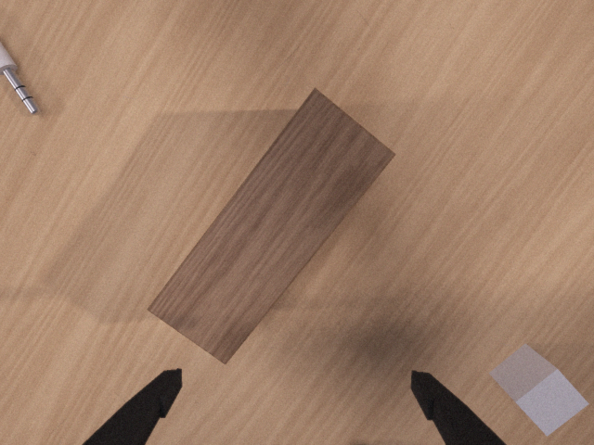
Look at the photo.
**Fingertips to the cube at (538, 388): how far?**
0.198 m

**In this image, is the block at (271, 227) less than 0.14 m from the tips of the fingers? Answer yes or no.**
yes

**Is the plug at (16, 82) at a distance of less than 0.1 m from the tips of the gripper fingers? Answer yes or no.**
no

**how much to move the arm left or right and up or down so it lines up with the surface at (289, 139)**
0.004 m left, then 0.082 m up

**State the up/down offset of the surface at (39, 236) from the gripper's pointing line in the gripper frame.**
0.025 m up

**The surface at (581, 374): left or right of the hand?**
right

**From the fingertips, how far forward (along the gripper axis) is the surface at (581, 374)?**
0.142 m

